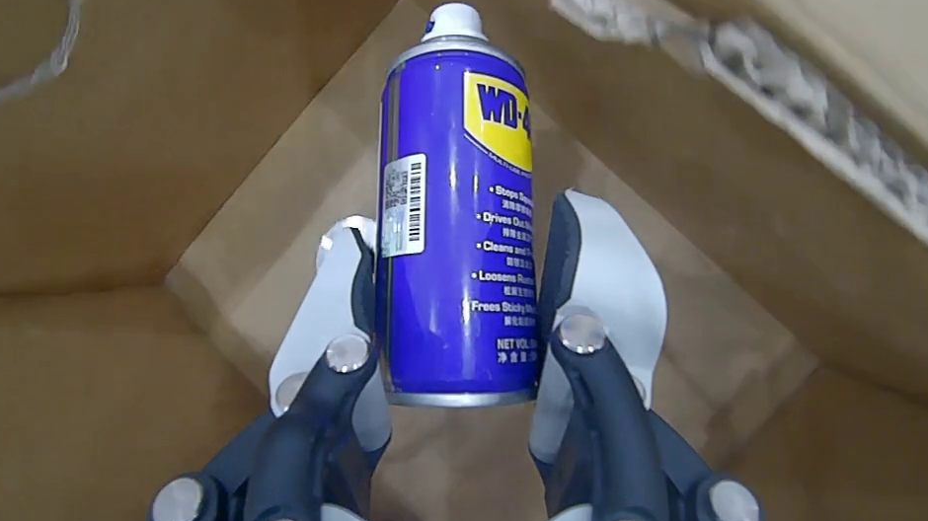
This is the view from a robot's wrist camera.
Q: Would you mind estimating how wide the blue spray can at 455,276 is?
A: 3.6cm
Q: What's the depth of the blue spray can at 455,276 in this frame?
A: 10.1cm
